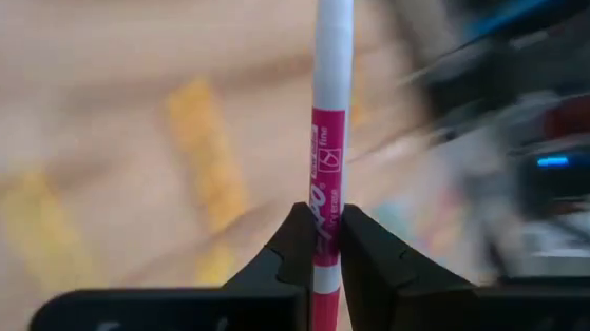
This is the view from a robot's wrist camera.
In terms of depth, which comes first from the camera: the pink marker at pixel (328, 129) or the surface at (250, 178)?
the pink marker at pixel (328, 129)
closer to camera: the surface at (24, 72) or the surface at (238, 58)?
the surface at (24, 72)
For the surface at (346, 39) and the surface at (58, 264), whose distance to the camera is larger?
the surface at (58, 264)
